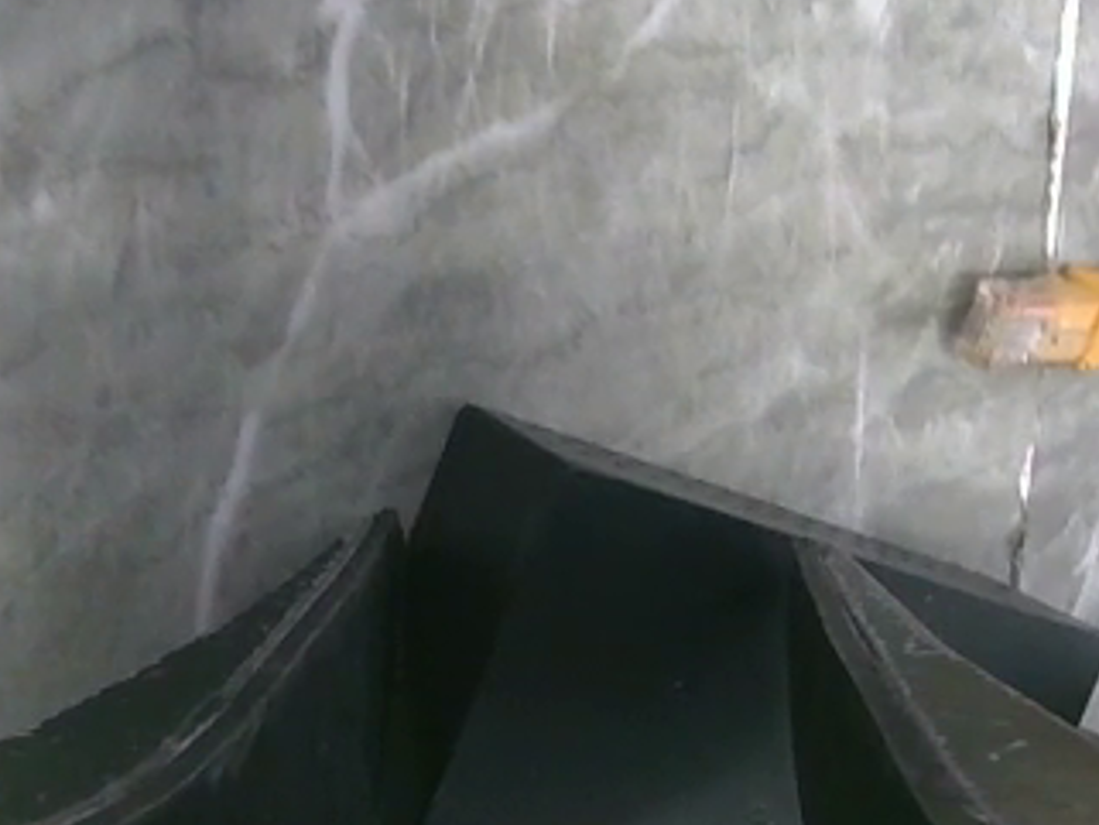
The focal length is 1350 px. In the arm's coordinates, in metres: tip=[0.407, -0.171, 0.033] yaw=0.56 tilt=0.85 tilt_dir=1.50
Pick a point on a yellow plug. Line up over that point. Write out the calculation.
Yellow plug: at (1066, 320)
Where the gripper would land: (603, 565)
Error right in the image ≈ 0.080 m
Error up in the image ≈ 0.021 m
Image right, in the arm's axes = (cos(yaw), sin(yaw)) = (cos(0.56), sin(0.56)) = (0.847, 0.531)
Image up, in the arm's axes = (-sin(yaw), cos(yaw)) = (-0.531, 0.847)
Move = error right × image right + error up × image up = 0.080 × (0.847, 0.531) + 0.021 × (-0.531, 0.847) = (0.057, 0.060) m
New position = tip + move = (0.407, -0.171) + (0.057, 0.060) = (0.464, -0.111) m
Distance to move = √(0.057² + 0.060²) = 0.083 m
Lined up to begin with (within 0.02 m)? 0.083 ≥ 0.02, so no
